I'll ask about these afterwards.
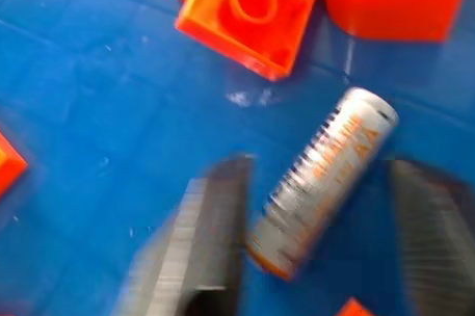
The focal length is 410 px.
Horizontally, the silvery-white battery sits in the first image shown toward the right.
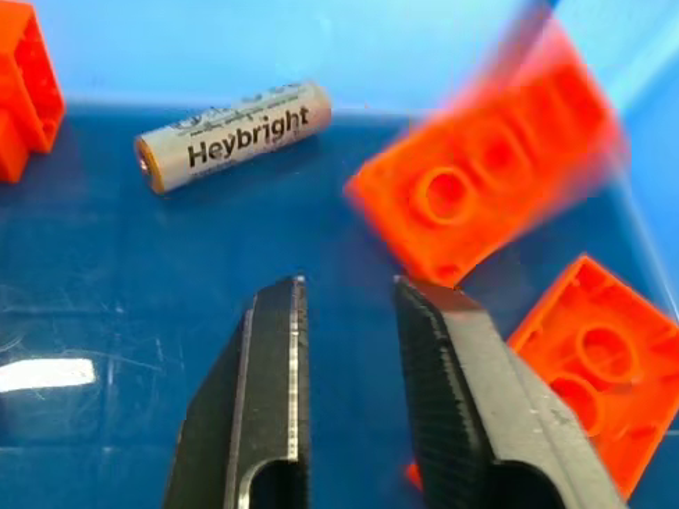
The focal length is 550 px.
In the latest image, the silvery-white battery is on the left.
